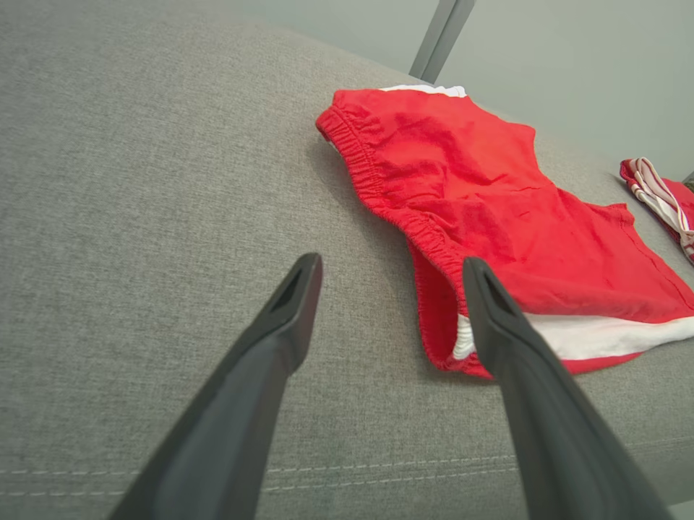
How far away from the viewer does point (208, 121) sit? [millimetres] Return JSON. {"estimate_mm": 226}
Which one is farther, camera-wise: point (546, 274) or point (140, 203)? Return JSON. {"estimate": "point (546, 274)"}
Which of point (179, 334) or point (495, 487) is the shorter distance from the camera? Return JSON. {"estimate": "point (179, 334)"}
